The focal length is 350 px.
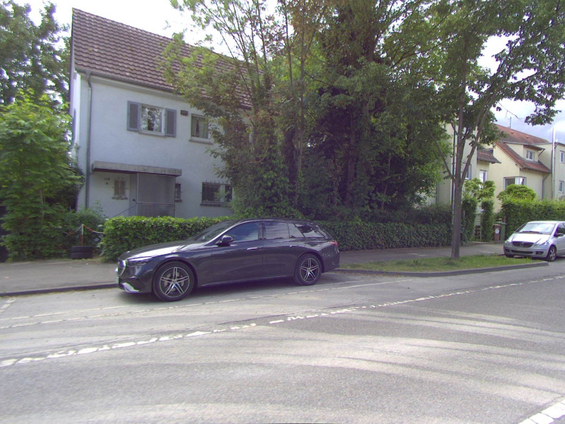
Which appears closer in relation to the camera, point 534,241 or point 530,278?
point 530,278

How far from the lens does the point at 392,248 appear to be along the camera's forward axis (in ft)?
47.1

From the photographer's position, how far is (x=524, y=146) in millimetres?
31128

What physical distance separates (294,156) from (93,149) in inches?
322

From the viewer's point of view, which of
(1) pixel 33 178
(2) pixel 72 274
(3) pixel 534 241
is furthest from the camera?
(3) pixel 534 241

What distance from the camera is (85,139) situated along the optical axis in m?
14.1

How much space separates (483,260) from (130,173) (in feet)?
45.6

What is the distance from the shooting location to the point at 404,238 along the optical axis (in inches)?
621

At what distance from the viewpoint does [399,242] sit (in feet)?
51.0

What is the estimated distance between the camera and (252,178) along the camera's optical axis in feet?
42.4

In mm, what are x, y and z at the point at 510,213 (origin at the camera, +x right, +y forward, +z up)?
(13654, 20060, -110)

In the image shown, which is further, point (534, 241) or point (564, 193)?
point (564, 193)

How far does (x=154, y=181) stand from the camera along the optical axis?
15.3m

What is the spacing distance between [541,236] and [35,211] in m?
18.5

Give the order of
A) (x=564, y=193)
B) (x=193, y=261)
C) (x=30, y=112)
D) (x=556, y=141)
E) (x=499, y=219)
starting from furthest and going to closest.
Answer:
1. (x=556, y=141)
2. (x=564, y=193)
3. (x=499, y=219)
4. (x=30, y=112)
5. (x=193, y=261)

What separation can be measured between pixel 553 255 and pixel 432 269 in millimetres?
9057

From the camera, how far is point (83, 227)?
11.9m

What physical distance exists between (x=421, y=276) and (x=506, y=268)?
357 centimetres

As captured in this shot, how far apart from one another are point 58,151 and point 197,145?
555cm

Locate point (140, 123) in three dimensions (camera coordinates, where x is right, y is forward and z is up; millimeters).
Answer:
(-6186, 15553, 3684)

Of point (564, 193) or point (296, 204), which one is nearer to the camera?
point (296, 204)

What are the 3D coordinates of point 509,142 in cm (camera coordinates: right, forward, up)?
(2135, 3153, 622)

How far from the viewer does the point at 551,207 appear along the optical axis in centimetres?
2249
